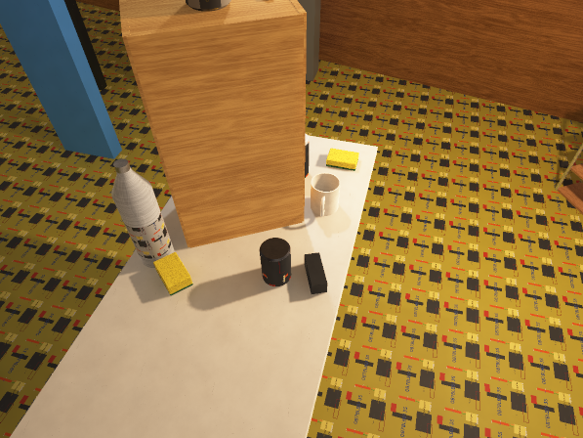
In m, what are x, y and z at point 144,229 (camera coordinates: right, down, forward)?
(-0.345, 0.025, 1.010)

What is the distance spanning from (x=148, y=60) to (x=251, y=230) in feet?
1.72

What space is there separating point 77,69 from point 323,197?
1.86 m

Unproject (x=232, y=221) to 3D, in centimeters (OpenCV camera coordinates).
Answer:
(-15.5, 0.7, 113.6)

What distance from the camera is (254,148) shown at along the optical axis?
0.99m

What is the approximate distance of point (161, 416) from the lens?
0.86m

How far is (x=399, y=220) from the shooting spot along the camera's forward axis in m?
2.39

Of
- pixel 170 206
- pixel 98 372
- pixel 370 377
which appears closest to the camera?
pixel 98 372

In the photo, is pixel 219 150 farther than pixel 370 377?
No

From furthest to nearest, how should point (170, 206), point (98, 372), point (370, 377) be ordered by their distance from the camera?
point (370, 377)
point (170, 206)
point (98, 372)

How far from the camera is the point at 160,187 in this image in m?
2.61

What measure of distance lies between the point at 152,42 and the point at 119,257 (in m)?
1.69

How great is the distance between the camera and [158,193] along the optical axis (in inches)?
101.33

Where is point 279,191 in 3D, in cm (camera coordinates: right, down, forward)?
(-3.0, -7.0, 110.7)

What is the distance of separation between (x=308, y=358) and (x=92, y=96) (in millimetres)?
2196

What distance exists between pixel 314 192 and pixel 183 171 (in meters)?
0.37

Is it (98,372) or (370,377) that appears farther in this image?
(370,377)

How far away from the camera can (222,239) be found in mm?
1171

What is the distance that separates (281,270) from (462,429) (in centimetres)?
115.4

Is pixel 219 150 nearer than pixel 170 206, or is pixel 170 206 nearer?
pixel 219 150

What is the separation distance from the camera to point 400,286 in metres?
2.09

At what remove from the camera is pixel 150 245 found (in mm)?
1055

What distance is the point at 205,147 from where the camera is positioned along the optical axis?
3.115 feet
